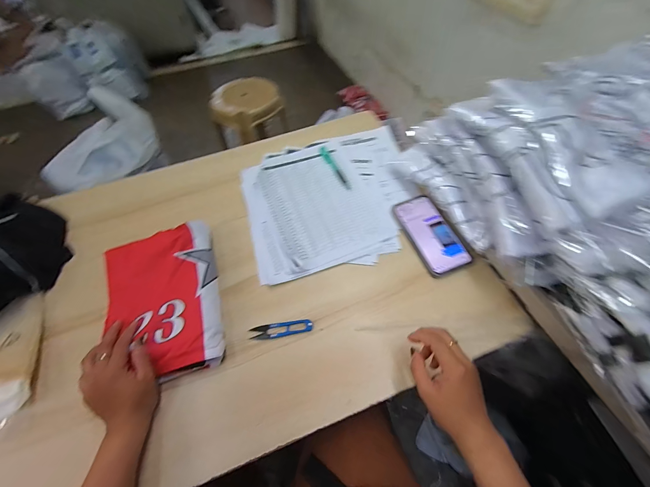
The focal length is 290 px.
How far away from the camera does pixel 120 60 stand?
6.967 ft

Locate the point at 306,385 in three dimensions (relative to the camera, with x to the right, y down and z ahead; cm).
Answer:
(-2.8, 21.2, 43.2)

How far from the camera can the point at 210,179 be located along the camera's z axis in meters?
0.66

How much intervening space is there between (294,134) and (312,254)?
0.33m

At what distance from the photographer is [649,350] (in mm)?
311

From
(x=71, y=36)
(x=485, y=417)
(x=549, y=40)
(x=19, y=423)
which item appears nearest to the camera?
(x=485, y=417)

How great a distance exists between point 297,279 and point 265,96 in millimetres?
1157

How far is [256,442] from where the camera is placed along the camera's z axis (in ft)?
1.30

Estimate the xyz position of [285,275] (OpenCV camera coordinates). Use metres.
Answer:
(-0.070, 0.056, 0.511)

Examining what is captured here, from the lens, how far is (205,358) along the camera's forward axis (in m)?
0.42

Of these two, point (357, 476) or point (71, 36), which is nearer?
point (357, 476)

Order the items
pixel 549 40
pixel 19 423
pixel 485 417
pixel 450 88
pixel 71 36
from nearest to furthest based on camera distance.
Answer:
1. pixel 485 417
2. pixel 19 423
3. pixel 549 40
4. pixel 450 88
5. pixel 71 36

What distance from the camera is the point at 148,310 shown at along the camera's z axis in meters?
0.46

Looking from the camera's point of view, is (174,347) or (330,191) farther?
(330,191)

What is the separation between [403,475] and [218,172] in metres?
0.67

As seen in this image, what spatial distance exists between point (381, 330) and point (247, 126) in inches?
44.98

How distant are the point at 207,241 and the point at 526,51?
1.11 meters

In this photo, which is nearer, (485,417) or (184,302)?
(485,417)

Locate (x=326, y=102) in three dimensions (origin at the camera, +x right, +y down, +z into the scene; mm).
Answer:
(10, -1014, 2087)

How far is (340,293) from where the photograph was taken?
19.67 inches

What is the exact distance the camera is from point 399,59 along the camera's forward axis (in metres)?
1.58

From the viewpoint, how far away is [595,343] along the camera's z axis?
1.166ft

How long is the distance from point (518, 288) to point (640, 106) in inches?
13.65
